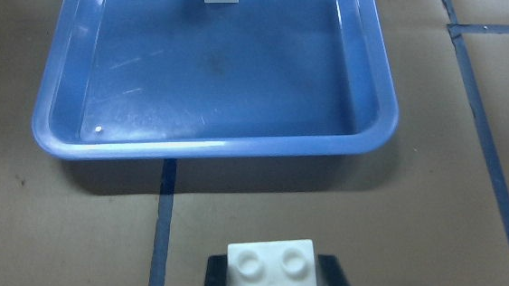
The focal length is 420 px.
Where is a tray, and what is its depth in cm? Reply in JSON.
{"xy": [158, 73], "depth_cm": 35.6}
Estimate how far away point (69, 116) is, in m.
0.325
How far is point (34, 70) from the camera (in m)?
0.365
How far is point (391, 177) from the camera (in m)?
0.300
